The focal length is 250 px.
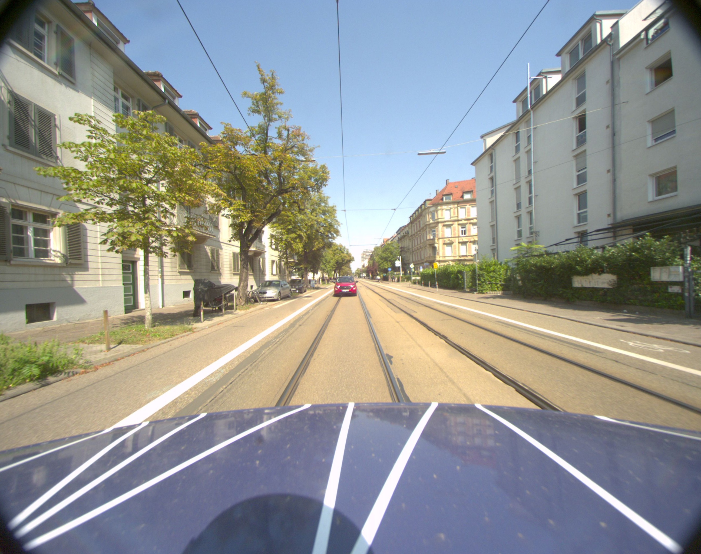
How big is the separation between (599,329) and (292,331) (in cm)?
956

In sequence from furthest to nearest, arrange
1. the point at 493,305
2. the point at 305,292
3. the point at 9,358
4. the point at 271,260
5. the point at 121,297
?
the point at 271,260, the point at 305,292, the point at 493,305, the point at 121,297, the point at 9,358

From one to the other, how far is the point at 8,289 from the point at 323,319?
926cm

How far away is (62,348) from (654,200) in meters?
24.9

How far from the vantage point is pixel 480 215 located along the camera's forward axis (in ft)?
98.8

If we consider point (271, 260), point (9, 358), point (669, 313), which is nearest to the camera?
point (9, 358)

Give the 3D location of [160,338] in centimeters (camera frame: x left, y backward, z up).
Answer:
(529, -681, -163)

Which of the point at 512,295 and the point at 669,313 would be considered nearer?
the point at 669,313

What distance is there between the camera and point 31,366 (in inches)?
159

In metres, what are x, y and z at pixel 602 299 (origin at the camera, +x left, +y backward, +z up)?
(-10.19, -10.01, -0.81)

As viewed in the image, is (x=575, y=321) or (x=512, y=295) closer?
(x=575, y=321)

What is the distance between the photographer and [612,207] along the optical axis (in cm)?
1497

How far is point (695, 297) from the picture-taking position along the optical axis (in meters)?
7.39

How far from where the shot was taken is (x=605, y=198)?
15333 mm

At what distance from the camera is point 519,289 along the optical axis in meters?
14.7

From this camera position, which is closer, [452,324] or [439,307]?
[452,324]

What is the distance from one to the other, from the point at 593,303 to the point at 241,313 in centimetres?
1549

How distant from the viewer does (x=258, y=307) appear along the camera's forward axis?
1394 centimetres

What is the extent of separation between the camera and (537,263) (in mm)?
13148

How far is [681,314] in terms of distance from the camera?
7.54 metres

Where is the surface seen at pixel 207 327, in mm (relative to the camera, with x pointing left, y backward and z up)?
(5164, -8781, -1709)

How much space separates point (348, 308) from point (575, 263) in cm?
1043

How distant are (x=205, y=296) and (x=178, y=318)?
1.64 meters
